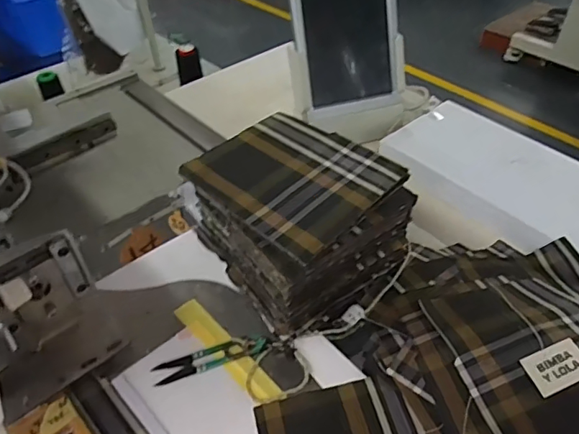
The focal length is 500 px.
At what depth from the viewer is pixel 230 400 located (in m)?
0.444

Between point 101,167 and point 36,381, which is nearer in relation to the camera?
point 36,381

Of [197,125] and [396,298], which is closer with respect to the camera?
[396,298]

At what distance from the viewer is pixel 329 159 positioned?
0.492 meters

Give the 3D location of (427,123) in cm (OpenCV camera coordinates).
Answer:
(18.9, -12.7, 68.4)

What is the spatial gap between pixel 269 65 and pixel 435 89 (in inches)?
54.29

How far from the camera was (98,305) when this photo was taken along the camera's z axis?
1.618 ft

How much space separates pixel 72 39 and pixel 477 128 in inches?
30.31

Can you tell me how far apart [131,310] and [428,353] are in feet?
0.946

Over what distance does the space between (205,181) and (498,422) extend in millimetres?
331

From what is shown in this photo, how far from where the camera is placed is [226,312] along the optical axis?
520 millimetres

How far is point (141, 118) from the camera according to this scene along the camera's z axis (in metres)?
0.780

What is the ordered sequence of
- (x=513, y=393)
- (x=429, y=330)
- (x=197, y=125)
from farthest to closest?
(x=197, y=125), (x=429, y=330), (x=513, y=393)

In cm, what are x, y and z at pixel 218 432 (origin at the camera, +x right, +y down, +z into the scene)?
(-6.0, 18.2, 42.5)

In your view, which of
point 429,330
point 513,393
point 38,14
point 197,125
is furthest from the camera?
point 38,14

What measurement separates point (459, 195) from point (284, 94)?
14.16 inches

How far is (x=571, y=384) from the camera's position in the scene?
1.336 ft

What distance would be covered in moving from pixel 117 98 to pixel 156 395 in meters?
0.543

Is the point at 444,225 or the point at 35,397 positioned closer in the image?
the point at 35,397

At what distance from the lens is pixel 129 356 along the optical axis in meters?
0.483

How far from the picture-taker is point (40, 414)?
1.420 ft

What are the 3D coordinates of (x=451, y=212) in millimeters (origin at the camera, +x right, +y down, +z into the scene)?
(203, -6, 627)

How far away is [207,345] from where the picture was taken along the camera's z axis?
481mm
